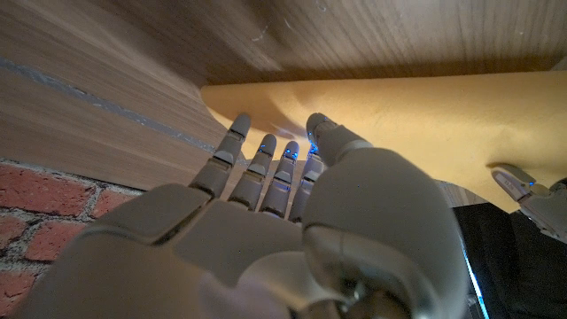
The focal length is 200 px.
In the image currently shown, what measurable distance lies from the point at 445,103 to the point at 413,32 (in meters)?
0.051

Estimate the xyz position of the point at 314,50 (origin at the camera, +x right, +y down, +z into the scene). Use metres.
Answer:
(0.021, -0.081, 0.148)

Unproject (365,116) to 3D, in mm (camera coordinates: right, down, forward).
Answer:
(60, -35, 150)

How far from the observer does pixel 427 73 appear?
0.537ft

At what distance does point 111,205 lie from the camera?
1.271 feet

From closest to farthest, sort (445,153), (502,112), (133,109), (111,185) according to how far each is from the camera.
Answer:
1. (502,112)
2. (445,153)
3. (133,109)
4. (111,185)

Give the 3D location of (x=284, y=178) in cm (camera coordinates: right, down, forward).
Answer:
(-0.1, 0.8, 13.9)

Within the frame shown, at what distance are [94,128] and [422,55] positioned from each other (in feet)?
1.137

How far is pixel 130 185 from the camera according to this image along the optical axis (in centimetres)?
40.5

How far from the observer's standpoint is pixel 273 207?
0.121m

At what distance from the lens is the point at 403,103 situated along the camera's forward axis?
0.144m

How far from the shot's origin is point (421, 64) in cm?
15.7

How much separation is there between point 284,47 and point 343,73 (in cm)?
5.3

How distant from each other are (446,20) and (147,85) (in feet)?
0.780

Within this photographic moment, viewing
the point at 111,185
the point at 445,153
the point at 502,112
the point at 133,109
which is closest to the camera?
the point at 502,112

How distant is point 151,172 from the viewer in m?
0.347

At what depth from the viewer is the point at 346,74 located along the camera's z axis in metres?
0.166

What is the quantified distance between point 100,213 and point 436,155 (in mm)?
529

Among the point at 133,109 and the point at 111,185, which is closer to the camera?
the point at 133,109

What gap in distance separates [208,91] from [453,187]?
46.5cm

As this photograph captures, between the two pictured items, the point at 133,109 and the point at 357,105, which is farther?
the point at 133,109

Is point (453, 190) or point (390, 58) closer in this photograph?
point (390, 58)

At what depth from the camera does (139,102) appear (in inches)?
7.77
